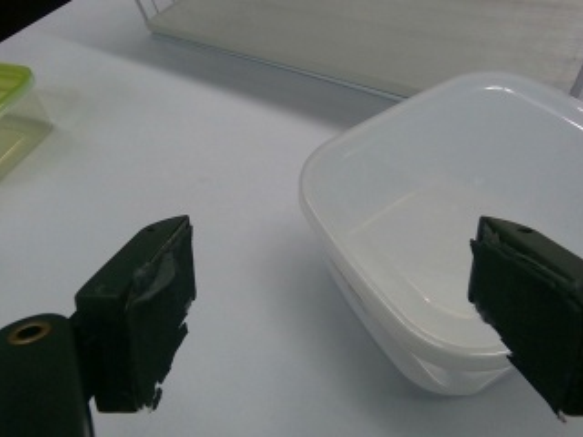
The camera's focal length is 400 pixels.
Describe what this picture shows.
Two dark, worn gripper fingers reach over a pale table with an open white plastic container on the right, part of a green-lidded container on the left, and a flat pale board with thin wire sides at the top.

What's the camera-distance offset of the surface at column 319, row 20 beyond the surface at column 407, row 385? Roughly is fine. Tell me briefly.
Estimated 172 mm.

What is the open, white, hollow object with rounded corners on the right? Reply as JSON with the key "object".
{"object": "plastic container"}

What is the distance between the camera and the surface at column 563, row 385? Roughly is fine. Tell me briefly.
About 69 mm.

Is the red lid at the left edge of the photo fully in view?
The lid at the left edge is green, not red, and it is only partly in view.

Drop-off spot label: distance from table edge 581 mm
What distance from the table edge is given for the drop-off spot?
581 mm

